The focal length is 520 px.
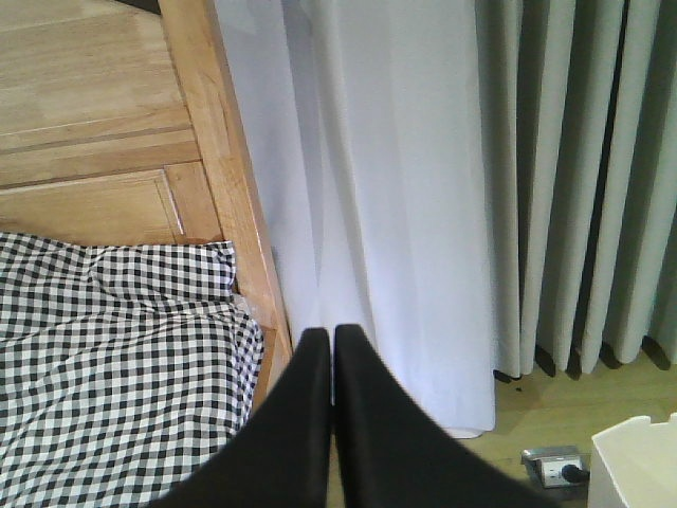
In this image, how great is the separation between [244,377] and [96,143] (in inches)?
16.94

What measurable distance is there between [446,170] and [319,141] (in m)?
0.231

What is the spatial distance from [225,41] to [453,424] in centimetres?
89.2

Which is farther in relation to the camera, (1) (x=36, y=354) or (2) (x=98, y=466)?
(1) (x=36, y=354)

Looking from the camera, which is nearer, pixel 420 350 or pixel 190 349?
pixel 190 349

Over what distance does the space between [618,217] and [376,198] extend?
520 millimetres

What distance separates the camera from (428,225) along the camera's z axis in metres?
0.971

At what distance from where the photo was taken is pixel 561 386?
1.289m

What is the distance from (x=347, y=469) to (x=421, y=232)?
90.8 cm

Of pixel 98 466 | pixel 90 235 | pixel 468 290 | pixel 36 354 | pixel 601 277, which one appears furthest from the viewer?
pixel 601 277

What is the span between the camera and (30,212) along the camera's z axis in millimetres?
883

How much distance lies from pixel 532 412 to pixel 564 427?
0.235 feet

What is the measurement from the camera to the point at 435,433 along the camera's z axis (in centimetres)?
7.6

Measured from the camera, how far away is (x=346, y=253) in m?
0.992

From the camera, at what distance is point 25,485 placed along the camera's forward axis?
61.5cm

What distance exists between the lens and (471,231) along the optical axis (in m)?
0.965

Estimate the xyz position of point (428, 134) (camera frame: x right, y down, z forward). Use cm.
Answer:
(17.6, -16.6, 90.7)

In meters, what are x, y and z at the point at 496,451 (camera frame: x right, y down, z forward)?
(0.373, 0.482, 1.164)

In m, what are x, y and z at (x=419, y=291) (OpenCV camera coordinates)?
(0.180, 0.117, 1.022)

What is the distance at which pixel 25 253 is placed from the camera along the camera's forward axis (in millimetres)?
848

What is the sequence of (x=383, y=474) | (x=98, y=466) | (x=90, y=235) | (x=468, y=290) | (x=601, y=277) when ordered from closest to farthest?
(x=383, y=474) → (x=98, y=466) → (x=90, y=235) → (x=468, y=290) → (x=601, y=277)

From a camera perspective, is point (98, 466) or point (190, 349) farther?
point (190, 349)

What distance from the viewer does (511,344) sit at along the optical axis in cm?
123.4
